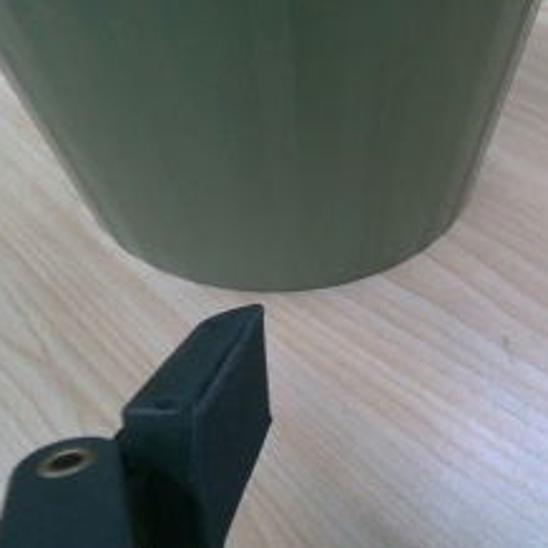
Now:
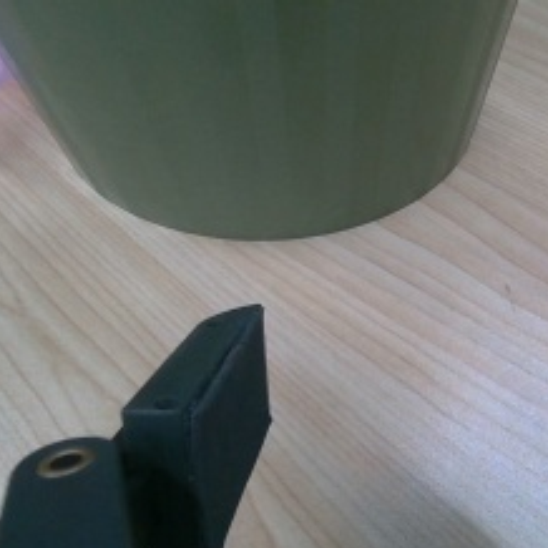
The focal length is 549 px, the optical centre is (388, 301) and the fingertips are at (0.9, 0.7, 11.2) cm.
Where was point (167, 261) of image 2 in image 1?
[184, 312]
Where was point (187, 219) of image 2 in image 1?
[201, 267]
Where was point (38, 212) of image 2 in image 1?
[63, 264]
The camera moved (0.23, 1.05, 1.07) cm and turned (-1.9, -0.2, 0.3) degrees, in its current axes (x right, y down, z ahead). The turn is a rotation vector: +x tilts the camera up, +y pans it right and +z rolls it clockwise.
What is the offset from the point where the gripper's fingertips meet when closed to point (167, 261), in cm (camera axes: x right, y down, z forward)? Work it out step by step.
Same point in image 1: (184, 312)
Lens distortion: small
Without the rotation = (184, 312) rotated by (1.9, 0.2, -0.3) degrees = (186, 295)
Parallax in y = 295 − 261 = 34 px
Pixels from centre = 295 − 301 = -6 px
Depth = (focal length × move down − pixels from centre × move ahead) / parallax = (549 × 1.05 − (-6) × 1.07) / 34 = (576.45 − (-6.42)) / 34 = 582.87 / 34 = 17.1 cm
Right of the camera = (x − centre x) × depth / focal length = (167 − 388) × 17.1 / 549 = -6.9 cm
Down from the camera = (y − centre y) × depth / focal length = (261 − 301) × 17.1 / 549 = -1.2 cm
Offset = (right, down, depth) − fingertips = (-6.9, -1.2, 17.1) − (0.9, 0.7, 11.2) = (-7.8, -1.9, 5.9) cm
Between the fingers? no
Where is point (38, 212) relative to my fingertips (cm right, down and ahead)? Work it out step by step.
Same point in image 1: (63, 264)
Lens distortion: small
Without the rotation = (63, 264) rotated by (1.9, 0.2, -0.3) degrees = (64, 247)
Parallax in y = 247 − 212 = 35 px
Pixels from centre = 247 − 301 = -54 px
Depth = (focal length × move down − pixels from centre × move ahead) / parallax = (549 × 1.05 − (-54) × 1.07) / 35 = (576.45 − (-57.78)) / 35 = 634.23 / 35 = 18.1 cm
Right of the camera = (x − centre x) × depth / focal length = (38 − 388) × 18.1 / 549 = -11.5 cm
Down from the camera = (y − centre y) × depth / focal length = (212 − 301) × 18.1 / 549 = -2.9 cm
Offset = (right, down, depth) − fingertips = (-11.5, -2.9, 18.1) − (0.9, 0.7, 11.2) = (-12.4, -3.6, 6.9) cm
Between the fingers? no
